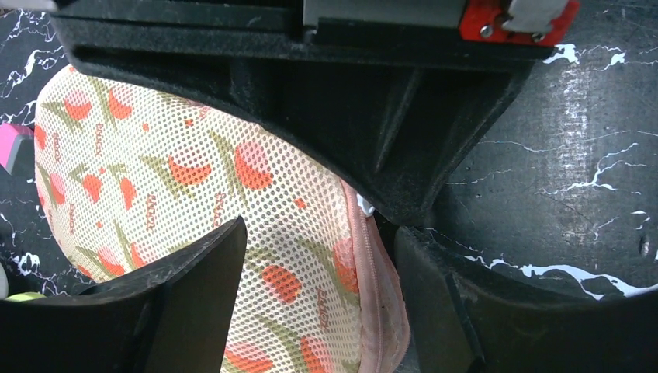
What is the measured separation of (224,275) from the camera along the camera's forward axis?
101 mm

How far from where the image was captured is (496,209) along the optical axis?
0.17 m

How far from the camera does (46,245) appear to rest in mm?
344

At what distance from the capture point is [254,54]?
67mm

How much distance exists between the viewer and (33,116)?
0.36 m

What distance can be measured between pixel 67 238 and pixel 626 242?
342 millimetres

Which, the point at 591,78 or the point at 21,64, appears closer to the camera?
the point at 591,78

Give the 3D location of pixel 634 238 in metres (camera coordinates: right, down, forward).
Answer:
(0.140, 0.022, 0.149)

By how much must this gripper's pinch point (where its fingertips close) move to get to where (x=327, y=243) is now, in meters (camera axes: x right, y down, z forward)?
(0.004, 0.005, -0.003)

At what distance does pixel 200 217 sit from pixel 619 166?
207 millimetres

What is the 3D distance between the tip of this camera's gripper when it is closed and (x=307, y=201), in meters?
0.01

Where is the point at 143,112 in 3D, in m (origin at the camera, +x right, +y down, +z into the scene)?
(-0.110, -0.047, 0.203)

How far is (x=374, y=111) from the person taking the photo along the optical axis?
0.309 feet

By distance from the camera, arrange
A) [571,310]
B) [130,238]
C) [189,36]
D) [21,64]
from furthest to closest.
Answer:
1. [21,64]
2. [130,238]
3. [189,36]
4. [571,310]

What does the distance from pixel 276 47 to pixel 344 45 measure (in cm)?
1.3

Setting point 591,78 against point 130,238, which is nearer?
point 591,78

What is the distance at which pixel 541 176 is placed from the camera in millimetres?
164

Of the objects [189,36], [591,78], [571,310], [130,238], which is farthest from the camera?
[130,238]

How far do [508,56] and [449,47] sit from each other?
1.3 centimetres

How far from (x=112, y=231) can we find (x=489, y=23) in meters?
0.24

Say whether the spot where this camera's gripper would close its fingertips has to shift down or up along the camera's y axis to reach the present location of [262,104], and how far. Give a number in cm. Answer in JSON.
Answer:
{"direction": "up", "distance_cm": 4.0}

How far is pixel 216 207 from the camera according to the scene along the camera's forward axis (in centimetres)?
17.8

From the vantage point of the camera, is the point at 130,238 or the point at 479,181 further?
the point at 130,238

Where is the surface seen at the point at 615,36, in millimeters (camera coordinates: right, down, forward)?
(135, -71, 153)

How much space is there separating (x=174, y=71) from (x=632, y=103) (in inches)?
7.46

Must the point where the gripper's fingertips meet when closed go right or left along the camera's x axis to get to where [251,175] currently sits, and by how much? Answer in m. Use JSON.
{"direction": "left", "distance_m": 0.034}

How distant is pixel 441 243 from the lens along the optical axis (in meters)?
0.18
